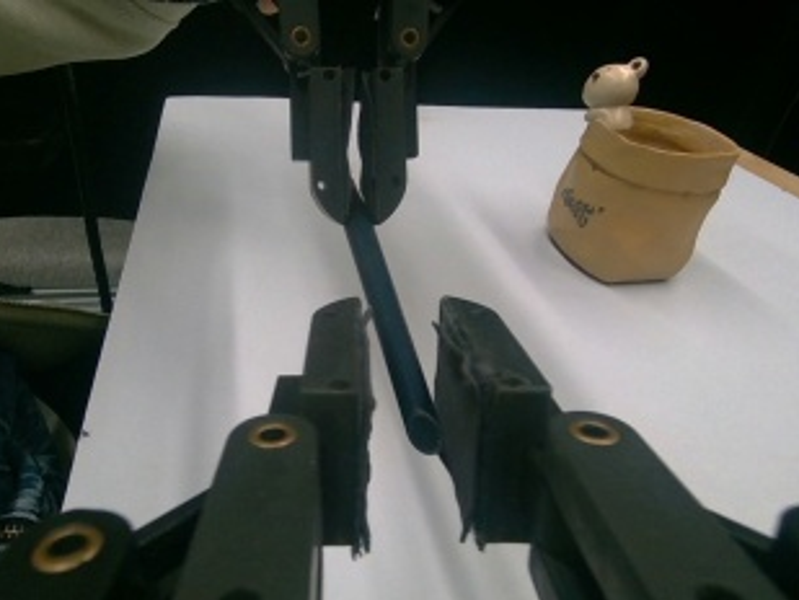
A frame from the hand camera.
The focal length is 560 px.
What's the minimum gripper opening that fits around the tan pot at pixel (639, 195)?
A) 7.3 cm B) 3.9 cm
A) 7.3 cm
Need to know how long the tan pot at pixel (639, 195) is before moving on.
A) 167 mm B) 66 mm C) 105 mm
C) 105 mm
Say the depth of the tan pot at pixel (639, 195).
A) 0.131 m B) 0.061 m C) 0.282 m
C) 0.282 m
